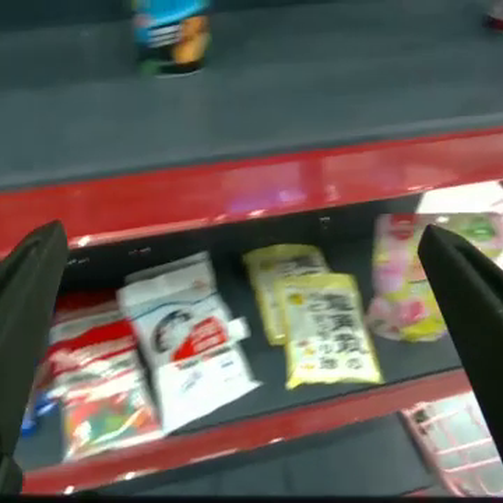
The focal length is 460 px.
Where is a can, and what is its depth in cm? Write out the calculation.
Position in the image: (182, 57)
Edges: (136, 37), (208, 37)
Size in pixels = 208 - 136 = 72 px
Actual size ≈ 6.2 cm
Distance from the camera = focal length * actual size / size in pixels = 460 * 6.2 / 72 = 39.6 cm
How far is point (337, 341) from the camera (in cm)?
66.4
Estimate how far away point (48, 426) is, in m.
0.593
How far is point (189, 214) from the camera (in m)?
0.303
